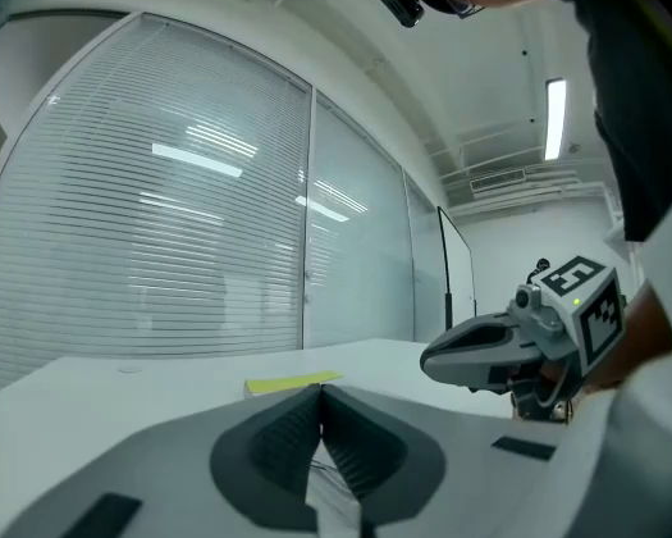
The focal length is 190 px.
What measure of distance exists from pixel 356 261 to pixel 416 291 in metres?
0.802

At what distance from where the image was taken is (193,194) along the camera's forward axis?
485 millimetres

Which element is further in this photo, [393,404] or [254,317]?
[254,317]

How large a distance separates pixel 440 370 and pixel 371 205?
1165 mm

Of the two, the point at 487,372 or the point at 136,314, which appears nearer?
the point at 487,372

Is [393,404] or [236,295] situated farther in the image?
[236,295]

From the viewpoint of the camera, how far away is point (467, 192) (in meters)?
3.043

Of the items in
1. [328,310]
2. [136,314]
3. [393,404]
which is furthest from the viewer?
[328,310]

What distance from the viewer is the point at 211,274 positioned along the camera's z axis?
500 mm

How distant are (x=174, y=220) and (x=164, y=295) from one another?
0.213 m

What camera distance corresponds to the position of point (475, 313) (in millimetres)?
1858

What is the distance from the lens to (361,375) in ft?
1.331

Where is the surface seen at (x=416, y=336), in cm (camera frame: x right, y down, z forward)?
(65.5, 52.8, 145.0)

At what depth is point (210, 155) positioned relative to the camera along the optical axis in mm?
529

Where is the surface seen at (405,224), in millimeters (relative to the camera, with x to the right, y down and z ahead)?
(562, -363, 1543)

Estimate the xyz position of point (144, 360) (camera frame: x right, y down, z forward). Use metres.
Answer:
(-0.481, 0.223, 0.318)

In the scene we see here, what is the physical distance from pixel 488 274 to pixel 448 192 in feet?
5.288

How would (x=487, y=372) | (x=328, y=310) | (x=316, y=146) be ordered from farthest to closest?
(x=316, y=146)
(x=328, y=310)
(x=487, y=372)

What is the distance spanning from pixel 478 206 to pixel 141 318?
13.006ft

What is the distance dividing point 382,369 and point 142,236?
727 millimetres

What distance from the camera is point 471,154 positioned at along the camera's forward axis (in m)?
2.534

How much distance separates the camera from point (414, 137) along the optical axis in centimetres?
235.3

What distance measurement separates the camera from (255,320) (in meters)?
0.575
